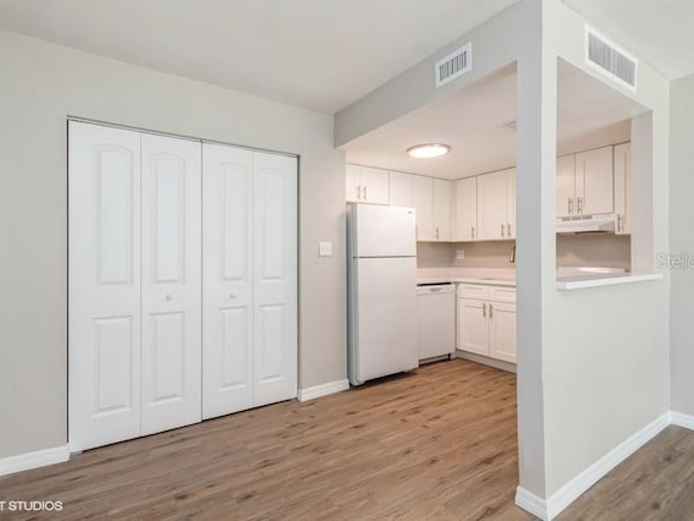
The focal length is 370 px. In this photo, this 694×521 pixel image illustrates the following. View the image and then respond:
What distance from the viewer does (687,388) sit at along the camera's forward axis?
265 cm

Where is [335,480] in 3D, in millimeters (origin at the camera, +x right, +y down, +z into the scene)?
(-63, 1201, 2051)

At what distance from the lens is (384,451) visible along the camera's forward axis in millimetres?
2341

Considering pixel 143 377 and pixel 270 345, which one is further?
pixel 270 345

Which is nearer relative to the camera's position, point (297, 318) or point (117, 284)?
point (117, 284)

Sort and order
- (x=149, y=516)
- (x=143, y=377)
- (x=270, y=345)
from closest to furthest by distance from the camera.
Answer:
(x=149, y=516)
(x=143, y=377)
(x=270, y=345)

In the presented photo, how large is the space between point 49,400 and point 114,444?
495 millimetres

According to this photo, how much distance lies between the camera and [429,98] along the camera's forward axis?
2436 mm

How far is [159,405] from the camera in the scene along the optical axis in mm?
2631

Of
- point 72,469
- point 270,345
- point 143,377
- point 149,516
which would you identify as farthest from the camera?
point 270,345

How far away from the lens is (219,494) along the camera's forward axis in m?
1.94

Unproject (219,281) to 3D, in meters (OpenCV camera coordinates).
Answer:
(-0.98, 0.16, 2.87)

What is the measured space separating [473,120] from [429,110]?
1.47 ft

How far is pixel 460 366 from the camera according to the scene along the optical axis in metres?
4.20

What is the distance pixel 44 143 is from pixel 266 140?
1445 millimetres

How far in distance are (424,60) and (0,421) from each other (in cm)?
332

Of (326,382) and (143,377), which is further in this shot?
(326,382)

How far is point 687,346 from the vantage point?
8.73 feet

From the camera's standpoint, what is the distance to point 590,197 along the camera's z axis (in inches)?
142

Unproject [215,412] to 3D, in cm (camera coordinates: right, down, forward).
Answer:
(-100, 116, 286)

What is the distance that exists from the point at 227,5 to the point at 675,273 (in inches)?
134

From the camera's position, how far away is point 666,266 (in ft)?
8.89

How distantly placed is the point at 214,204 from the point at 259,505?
1.99m
